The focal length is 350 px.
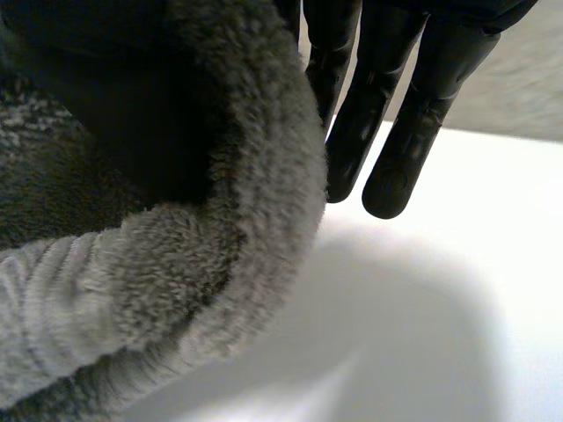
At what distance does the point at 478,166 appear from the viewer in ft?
1.15

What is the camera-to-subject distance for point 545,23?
0.43 m

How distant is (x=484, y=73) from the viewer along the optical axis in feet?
1.59

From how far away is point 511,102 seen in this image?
476 millimetres

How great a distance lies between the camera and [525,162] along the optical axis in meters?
0.37

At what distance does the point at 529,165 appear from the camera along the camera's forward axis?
1.161 ft

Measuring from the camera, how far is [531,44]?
444mm

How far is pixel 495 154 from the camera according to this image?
0.40 m
